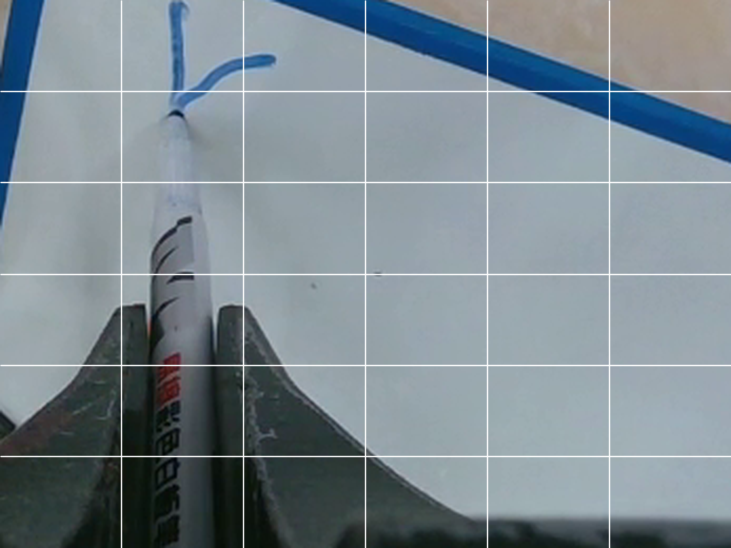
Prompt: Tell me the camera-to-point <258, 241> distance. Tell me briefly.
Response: 201 mm, roughly.

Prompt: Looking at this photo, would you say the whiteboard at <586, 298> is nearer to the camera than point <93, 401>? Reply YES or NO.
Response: NO.

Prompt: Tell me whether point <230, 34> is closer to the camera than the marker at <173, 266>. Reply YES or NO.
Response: NO.

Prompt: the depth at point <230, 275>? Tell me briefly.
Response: Approximately 207 mm.

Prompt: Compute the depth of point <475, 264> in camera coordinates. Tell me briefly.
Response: Around 206 mm.

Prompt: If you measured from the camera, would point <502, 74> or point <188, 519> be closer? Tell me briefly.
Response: Point <188, 519> is in front.

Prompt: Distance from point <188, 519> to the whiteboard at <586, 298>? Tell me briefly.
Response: Somewhere around 139 mm.

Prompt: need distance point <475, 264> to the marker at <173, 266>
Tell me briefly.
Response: Straight line: 83 mm.

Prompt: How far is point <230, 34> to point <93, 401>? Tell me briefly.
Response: Roughly 90 mm.

